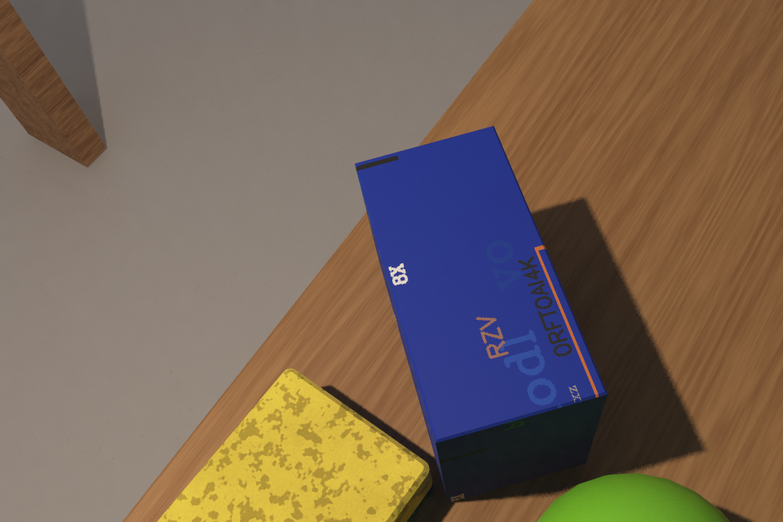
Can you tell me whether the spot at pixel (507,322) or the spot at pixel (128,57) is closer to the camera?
the spot at pixel (507,322)
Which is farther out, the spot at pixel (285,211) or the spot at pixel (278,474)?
the spot at pixel (285,211)
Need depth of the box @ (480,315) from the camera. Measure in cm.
about 27.7 cm
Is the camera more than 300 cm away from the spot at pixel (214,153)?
no
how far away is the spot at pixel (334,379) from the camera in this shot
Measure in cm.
about 35.6 cm
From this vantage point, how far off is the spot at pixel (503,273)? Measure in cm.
about 28.5 cm
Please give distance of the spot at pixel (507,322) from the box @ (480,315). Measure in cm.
about 1.0 cm
